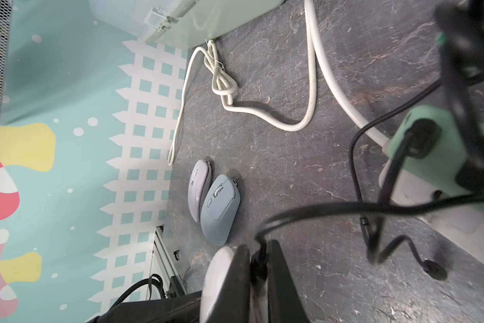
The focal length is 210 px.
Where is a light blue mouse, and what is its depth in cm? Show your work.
Location: (222, 199)
Edge pixels: (208, 240), (229, 178)
Size in pixels = √((229 - 208)² + (240 - 178)²) = 65 px
Physical size ≈ 9.7 cm
Distance from the camera = focal length · physical size / size in pixels = 210 · 9.7 / 65 = 31.3 cm
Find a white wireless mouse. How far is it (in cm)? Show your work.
Location: (200, 181)
Edge pixels: (191, 215), (205, 160)
Size in pixels = √((205 - 191)² + (215 - 160)²) = 57 px
Physical size ≈ 10.8 cm
Distance from the camera = focal length · physical size / size in pixels = 210 · 10.8 / 57 = 39.8 cm
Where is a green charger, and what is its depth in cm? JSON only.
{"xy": [438, 171], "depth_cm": 7.8}
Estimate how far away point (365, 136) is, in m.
0.180
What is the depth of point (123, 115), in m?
0.578
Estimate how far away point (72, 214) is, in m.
0.537
